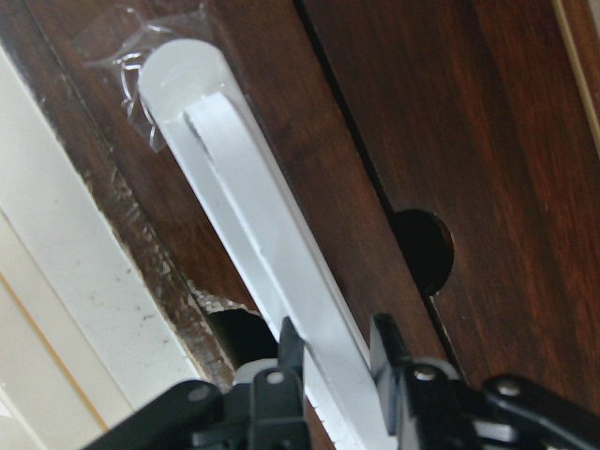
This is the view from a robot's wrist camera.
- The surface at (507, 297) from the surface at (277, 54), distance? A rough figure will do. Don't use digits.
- fourteen centimetres
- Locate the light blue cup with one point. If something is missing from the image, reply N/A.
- N/A
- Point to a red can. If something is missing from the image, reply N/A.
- N/A
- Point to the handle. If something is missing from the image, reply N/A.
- (253, 225)
